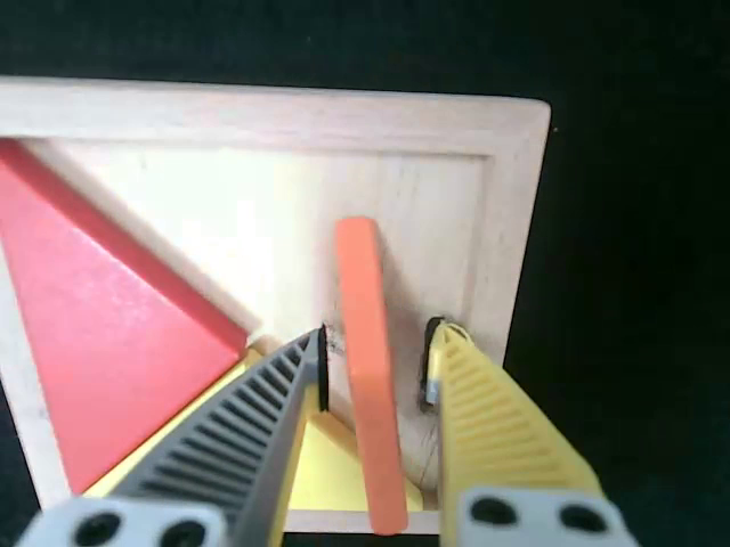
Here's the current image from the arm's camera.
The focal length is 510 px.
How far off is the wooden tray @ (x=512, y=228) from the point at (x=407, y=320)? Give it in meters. 0.039
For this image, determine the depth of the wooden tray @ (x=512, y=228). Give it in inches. 5.2
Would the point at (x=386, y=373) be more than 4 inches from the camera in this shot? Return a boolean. true
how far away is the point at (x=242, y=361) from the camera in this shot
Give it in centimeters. 14.0
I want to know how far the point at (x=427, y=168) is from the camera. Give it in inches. 5.1
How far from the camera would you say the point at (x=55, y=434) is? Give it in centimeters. 14.5
